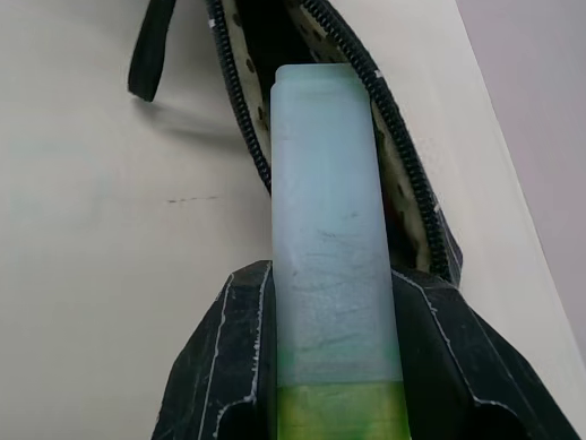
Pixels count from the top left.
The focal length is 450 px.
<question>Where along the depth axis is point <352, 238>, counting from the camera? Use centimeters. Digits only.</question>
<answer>9.3</answer>
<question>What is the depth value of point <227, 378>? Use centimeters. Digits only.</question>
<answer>6.0</answer>
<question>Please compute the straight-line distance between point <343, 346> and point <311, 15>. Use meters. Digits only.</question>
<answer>0.081</answer>
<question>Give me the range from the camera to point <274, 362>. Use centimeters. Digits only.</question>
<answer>7.4</answer>
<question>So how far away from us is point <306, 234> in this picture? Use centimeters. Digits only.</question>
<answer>9.4</answer>
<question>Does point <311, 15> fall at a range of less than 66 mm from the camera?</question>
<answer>No.</answer>
